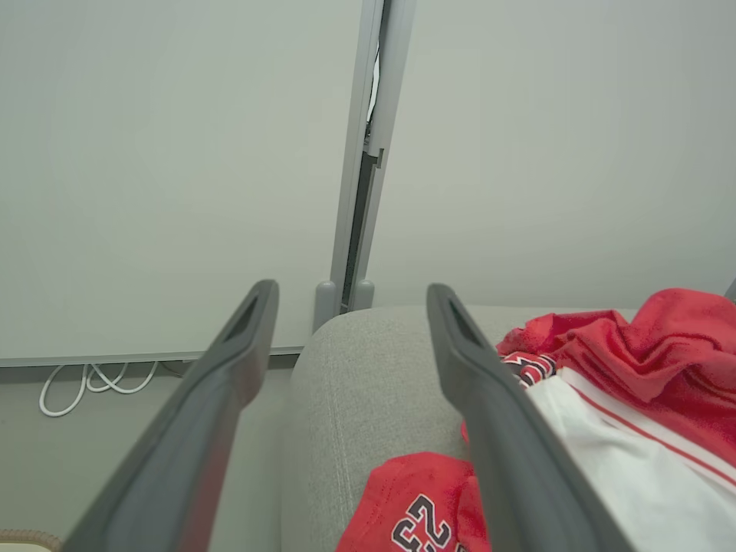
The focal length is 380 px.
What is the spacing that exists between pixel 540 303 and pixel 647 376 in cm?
71.4

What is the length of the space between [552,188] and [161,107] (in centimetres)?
70.1

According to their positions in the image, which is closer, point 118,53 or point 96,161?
point 118,53

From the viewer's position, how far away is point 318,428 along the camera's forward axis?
340 mm

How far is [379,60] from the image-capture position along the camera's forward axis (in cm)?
56.4

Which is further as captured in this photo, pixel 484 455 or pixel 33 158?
pixel 33 158

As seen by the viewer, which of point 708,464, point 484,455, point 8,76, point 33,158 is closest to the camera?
point 484,455

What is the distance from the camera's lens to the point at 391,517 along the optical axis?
23.8cm

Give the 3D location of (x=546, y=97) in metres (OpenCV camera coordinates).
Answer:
(0.307, -0.308, 0.646)

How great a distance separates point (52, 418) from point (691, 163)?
1370 millimetres

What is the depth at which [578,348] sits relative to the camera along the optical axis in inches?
10.15

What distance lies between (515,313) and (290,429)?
0.32m

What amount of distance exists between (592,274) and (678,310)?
0.73m

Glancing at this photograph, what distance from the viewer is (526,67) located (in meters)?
0.61

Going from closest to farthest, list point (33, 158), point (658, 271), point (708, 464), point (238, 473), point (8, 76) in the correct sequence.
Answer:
point (708, 464), point (8, 76), point (33, 158), point (238, 473), point (658, 271)

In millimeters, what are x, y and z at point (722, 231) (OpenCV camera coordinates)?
(897, -112, 939)

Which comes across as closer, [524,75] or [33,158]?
[33,158]

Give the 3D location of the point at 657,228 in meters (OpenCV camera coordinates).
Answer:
(0.673, -0.112, 0.874)

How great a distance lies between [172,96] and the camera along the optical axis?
50.8 centimetres

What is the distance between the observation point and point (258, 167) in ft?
1.93

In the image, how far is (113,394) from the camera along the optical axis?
705 millimetres

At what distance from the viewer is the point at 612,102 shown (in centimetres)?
68.1

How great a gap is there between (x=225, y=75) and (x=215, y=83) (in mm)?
18
